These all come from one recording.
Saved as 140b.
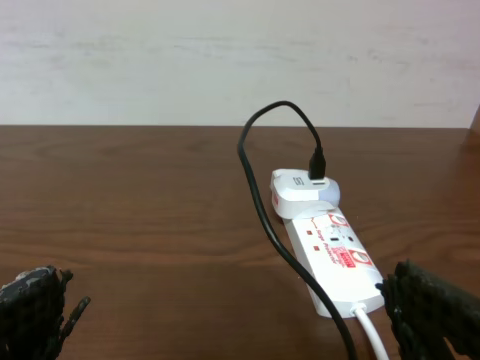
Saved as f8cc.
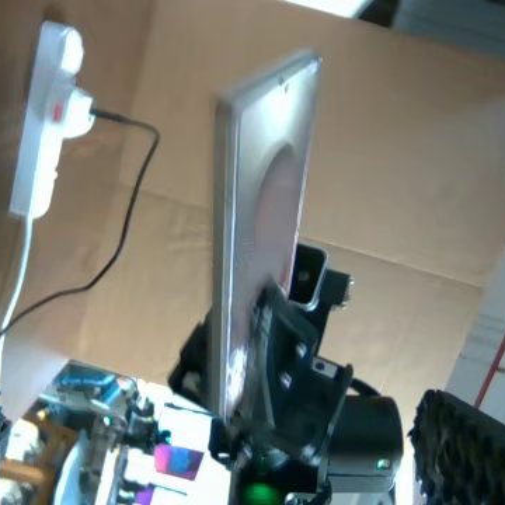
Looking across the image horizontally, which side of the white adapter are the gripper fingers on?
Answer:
Right.
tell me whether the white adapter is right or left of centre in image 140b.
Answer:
Right.
